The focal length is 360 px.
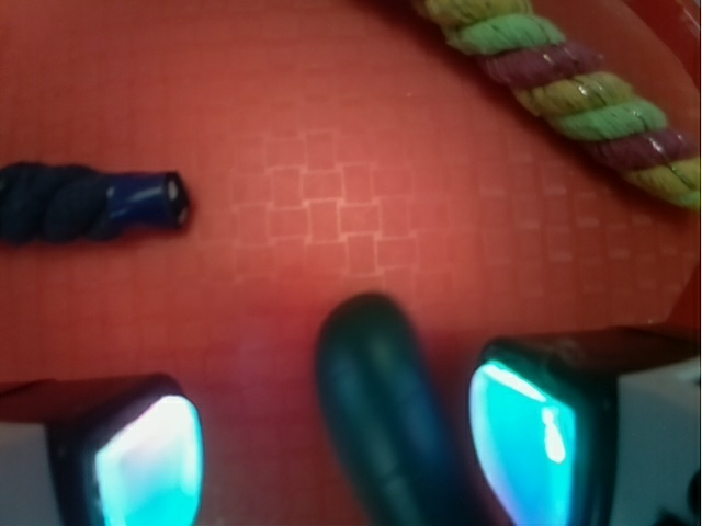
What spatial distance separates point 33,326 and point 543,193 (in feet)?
0.417

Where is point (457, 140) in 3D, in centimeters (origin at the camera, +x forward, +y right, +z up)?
(8.6, 3.0, 3.1)

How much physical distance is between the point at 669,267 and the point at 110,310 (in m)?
0.141

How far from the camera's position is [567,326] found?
86mm

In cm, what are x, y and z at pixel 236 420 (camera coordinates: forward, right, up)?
(8.2, -2.2, -3.5)

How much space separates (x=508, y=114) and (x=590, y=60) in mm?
21

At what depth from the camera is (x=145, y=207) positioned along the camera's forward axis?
72 millimetres

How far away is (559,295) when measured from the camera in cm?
8.6

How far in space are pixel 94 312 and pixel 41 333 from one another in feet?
0.048

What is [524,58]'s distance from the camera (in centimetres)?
7.5

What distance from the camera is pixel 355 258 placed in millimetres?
85

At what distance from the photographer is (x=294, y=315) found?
3.29 inches

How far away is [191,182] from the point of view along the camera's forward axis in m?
0.083

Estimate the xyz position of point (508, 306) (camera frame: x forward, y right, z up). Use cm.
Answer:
(8.6, 4.2, -0.9)

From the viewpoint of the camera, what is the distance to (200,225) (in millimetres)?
83

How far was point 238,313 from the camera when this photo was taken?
0.083 metres

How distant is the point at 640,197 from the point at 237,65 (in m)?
0.107

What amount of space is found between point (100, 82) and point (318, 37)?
0.054 m
